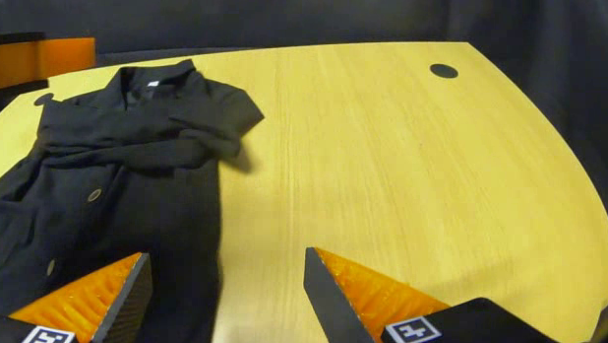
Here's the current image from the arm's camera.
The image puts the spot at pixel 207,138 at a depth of 37.4 cm.
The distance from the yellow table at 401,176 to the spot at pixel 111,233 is 32.7 cm.
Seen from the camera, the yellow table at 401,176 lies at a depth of 36.6 cm.
